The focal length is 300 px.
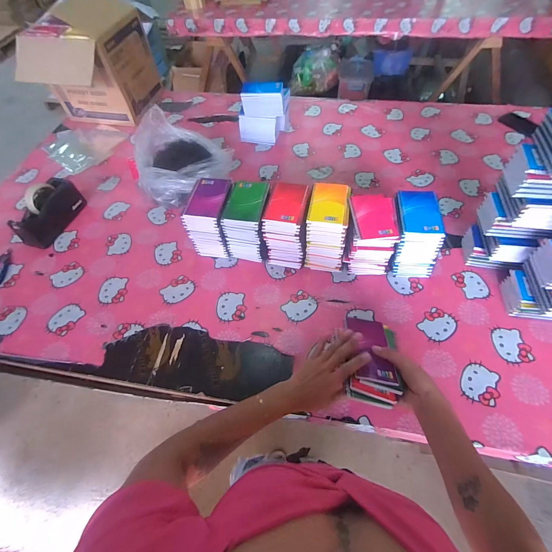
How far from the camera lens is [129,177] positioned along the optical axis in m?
1.060

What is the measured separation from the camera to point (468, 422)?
590 millimetres

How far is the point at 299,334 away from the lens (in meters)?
0.697

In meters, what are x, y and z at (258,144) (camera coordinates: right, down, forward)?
(-0.066, -0.491, 1.108)

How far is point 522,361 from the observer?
64.7 cm

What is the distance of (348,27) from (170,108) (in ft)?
4.402

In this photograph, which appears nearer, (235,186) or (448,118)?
(235,186)

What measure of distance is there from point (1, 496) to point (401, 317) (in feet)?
6.353

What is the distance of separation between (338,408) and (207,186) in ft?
1.955

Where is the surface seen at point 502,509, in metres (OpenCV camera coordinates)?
(0.295, 0.304, 0.385)

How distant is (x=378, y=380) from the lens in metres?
0.501

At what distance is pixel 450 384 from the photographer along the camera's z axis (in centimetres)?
62.6

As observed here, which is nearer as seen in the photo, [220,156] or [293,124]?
[220,156]

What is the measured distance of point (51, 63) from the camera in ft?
3.614

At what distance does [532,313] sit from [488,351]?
128mm

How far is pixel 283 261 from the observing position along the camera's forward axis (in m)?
0.797

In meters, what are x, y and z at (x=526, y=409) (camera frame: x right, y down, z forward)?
(0.503, 0.269, 0.595)

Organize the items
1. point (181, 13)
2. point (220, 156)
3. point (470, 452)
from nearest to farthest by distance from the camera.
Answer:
point (470, 452)
point (220, 156)
point (181, 13)

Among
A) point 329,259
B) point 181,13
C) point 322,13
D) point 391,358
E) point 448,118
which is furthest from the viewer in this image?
point 181,13

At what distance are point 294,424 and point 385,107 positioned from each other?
1475 millimetres

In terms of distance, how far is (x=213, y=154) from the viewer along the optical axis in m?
0.923

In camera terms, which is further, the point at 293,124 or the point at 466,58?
the point at 466,58

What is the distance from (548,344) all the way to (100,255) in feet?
3.825
